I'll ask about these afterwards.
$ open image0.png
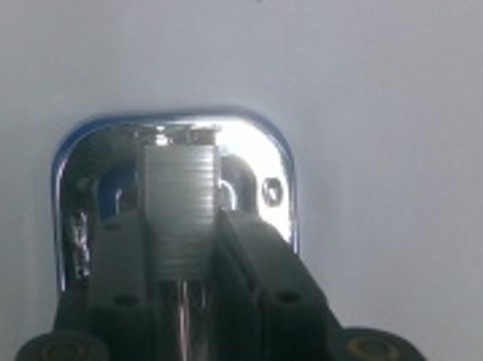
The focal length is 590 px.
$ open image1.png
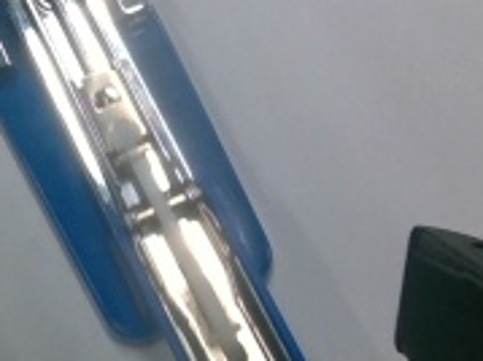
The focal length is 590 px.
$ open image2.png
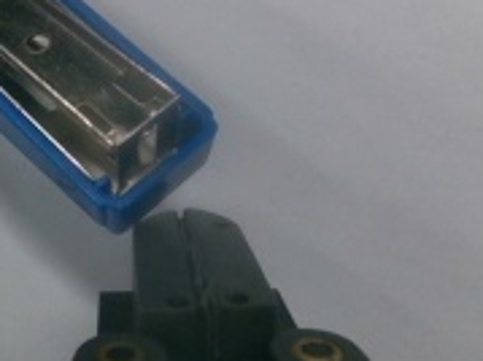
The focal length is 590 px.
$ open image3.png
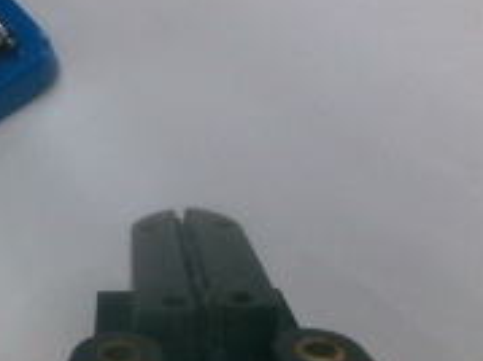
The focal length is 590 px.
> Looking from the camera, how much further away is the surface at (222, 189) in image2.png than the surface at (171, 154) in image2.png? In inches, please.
roughly 1.3 inches
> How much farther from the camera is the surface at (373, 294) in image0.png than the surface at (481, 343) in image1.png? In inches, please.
2.7 inches
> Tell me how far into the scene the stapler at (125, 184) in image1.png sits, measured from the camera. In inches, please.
roughly 5.3 inches
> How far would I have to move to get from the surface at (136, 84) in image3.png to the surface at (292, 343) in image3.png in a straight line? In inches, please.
roughly 4.2 inches
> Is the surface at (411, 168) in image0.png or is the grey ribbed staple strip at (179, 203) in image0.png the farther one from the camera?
the surface at (411, 168) in image0.png
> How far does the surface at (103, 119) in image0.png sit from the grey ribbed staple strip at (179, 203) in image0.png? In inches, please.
roughly 2.2 inches
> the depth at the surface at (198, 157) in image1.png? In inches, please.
roughly 6.3 inches
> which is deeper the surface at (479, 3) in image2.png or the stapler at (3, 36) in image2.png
the surface at (479, 3) in image2.png
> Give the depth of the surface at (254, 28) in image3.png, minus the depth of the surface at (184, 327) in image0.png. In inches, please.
3.4 inches
